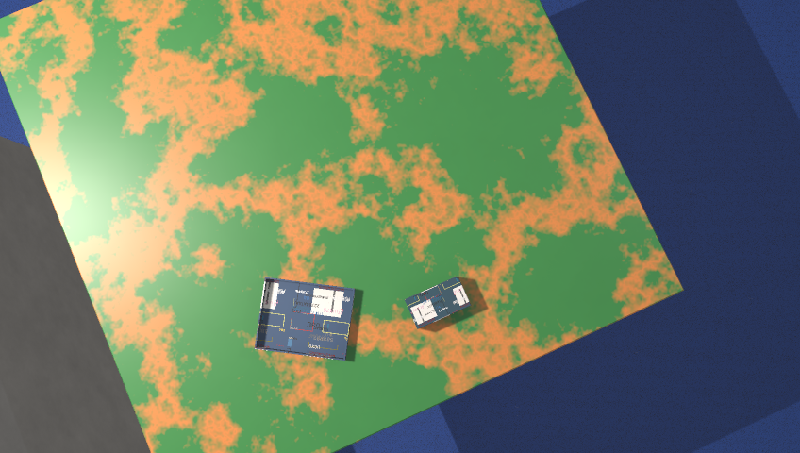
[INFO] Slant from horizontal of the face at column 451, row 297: 0°
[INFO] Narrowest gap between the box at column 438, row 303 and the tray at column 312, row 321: 0.075m
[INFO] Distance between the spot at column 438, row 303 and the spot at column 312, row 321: 0.190m
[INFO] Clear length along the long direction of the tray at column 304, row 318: 0.130m
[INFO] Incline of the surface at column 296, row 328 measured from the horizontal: 0°
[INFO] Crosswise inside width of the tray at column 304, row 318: 0.102m
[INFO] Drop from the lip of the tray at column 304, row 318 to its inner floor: 0.012m
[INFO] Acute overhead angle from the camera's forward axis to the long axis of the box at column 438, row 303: 66°
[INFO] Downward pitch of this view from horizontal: 84°
